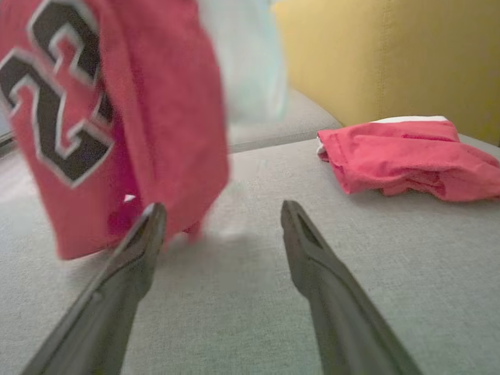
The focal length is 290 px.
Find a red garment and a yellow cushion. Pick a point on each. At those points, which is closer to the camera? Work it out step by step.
Red garment: pixel (396, 156), depth ≈ 27.7 cm
Yellow cushion: pixel (402, 31), depth ≈ 51.9 cm
Comparison: 27.7 < 51.9
Answer: red garment
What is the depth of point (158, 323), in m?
0.21
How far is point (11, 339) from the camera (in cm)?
22.6
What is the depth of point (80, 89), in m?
0.19
